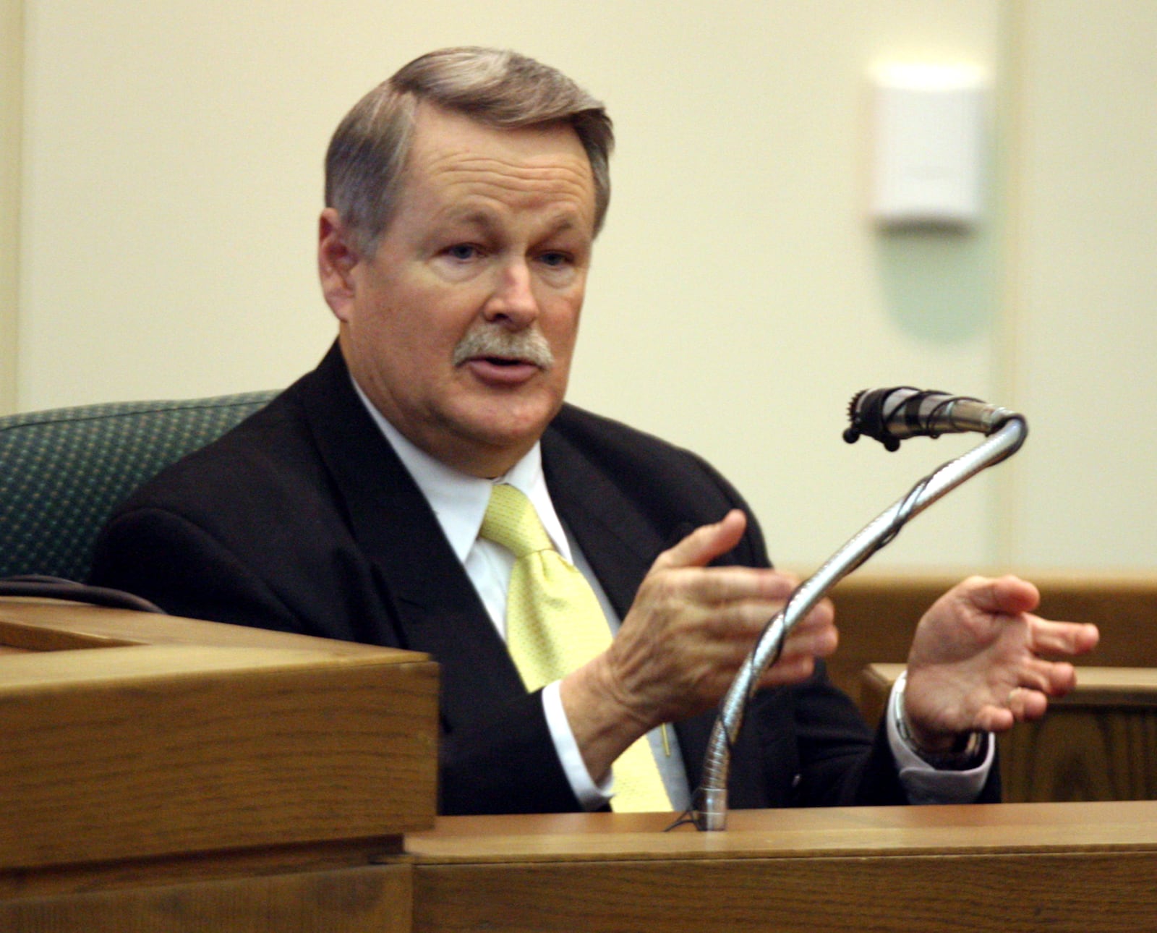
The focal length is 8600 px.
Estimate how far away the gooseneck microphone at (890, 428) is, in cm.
464.9
